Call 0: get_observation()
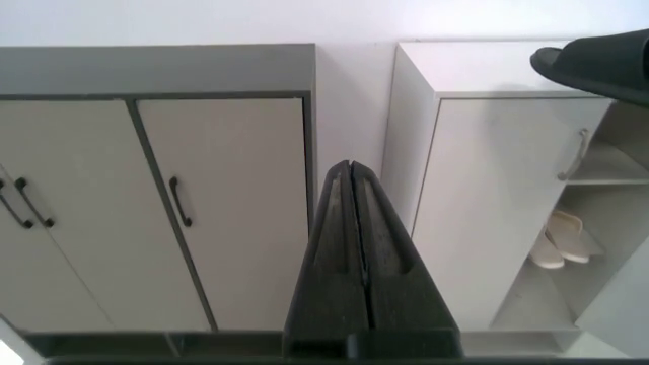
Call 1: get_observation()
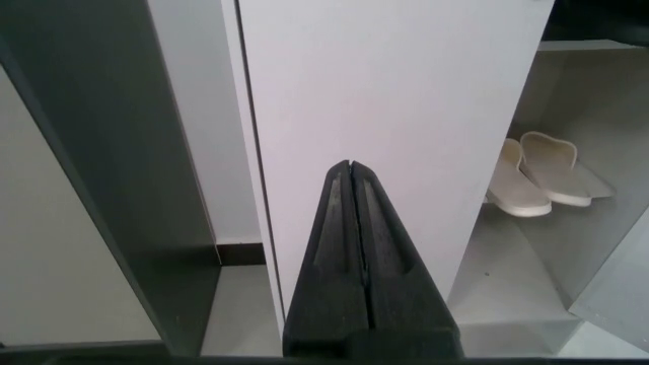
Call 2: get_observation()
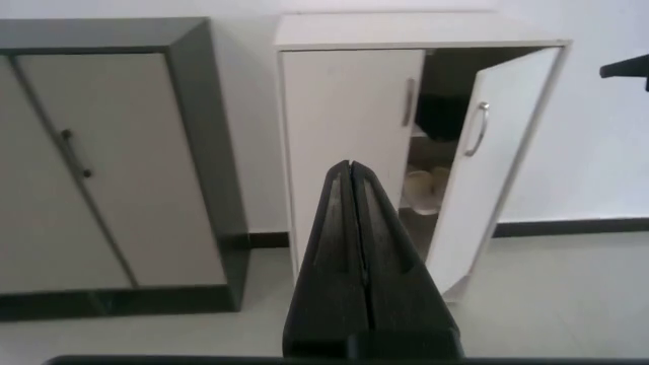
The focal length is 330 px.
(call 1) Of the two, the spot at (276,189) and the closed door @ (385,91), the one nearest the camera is the closed door @ (385,91).
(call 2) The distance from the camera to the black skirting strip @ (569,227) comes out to one thousand two hundred twenty-seven millimetres.
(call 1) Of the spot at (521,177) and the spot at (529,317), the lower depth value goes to the spot at (521,177).
